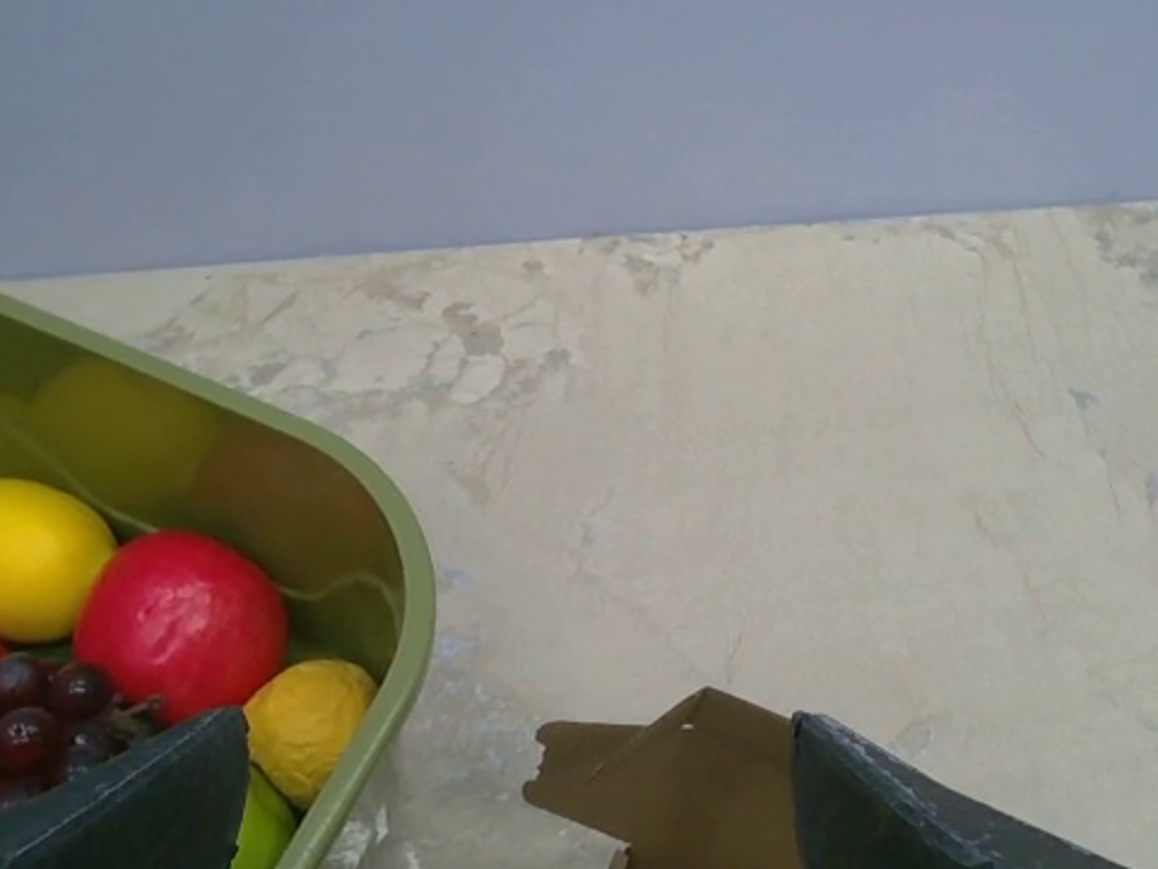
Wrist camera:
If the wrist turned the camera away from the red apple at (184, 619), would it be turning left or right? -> right
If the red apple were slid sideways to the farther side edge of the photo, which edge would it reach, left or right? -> right
